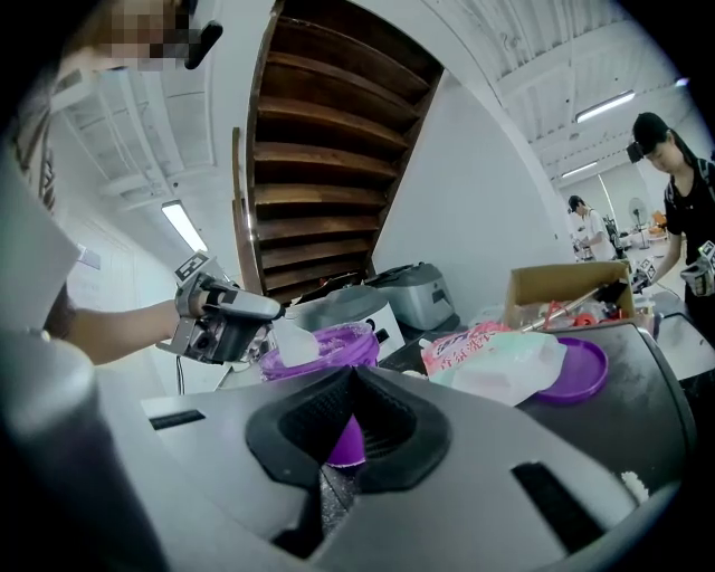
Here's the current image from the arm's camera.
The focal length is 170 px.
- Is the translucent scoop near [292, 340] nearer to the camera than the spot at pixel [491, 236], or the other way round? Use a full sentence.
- Between the spot at pixel [491, 236] and the translucent scoop near [292, 340], the one more in the foreground is the translucent scoop near [292, 340].
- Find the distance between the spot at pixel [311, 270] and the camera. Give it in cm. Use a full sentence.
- The depth of the spot at pixel [311, 270] is 172.8 cm.
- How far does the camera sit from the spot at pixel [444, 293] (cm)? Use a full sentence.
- The spot at pixel [444, 293] has a depth from the camera of 113.1 cm.
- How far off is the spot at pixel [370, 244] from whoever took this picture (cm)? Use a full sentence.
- In this image, the depth of the spot at pixel [370, 244] is roughly 188.6 cm.
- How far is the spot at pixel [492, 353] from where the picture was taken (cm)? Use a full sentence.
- Looking through the camera, the spot at pixel [492, 353] is about 19.4 cm away.
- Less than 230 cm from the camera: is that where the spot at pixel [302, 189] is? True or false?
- True
